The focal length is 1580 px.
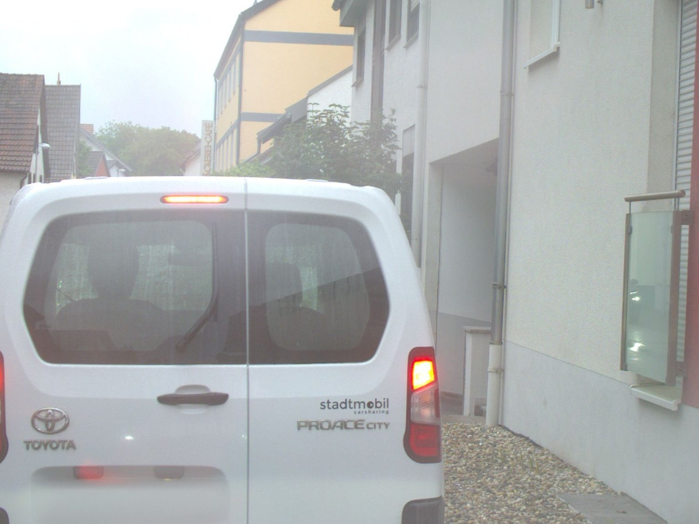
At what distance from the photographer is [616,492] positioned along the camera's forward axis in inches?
395

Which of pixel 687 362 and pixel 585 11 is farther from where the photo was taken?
pixel 585 11

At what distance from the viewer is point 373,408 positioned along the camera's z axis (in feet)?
18.3

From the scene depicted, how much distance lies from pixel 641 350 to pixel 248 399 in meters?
4.45

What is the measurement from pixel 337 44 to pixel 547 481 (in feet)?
146

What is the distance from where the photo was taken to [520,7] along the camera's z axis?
13.8 metres

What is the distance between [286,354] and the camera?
556 cm

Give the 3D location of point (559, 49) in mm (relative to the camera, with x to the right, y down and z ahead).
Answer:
(1753, -1765, 13213)

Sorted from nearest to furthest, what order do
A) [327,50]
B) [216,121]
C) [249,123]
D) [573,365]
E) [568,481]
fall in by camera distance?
[568,481], [573,365], [327,50], [249,123], [216,121]

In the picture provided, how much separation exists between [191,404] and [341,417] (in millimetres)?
522

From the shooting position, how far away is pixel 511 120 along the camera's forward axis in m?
14.8

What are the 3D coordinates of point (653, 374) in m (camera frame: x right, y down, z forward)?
(1.79, 0.66, 9.33)

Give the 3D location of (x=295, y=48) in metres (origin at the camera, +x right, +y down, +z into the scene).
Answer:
(-1.85, -7.27, 54.25)

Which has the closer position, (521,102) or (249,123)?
(521,102)

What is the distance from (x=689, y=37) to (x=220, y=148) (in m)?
64.7

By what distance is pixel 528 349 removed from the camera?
13.3 meters

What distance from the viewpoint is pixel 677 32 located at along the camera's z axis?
9.40 m

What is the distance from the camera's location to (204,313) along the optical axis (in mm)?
5505

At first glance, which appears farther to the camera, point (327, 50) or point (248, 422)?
point (327, 50)

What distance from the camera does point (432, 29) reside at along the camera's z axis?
19828 mm

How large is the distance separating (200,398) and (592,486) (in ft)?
17.4

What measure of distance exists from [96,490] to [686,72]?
17.2 feet

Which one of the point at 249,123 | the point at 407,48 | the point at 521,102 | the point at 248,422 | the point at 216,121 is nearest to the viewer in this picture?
the point at 248,422
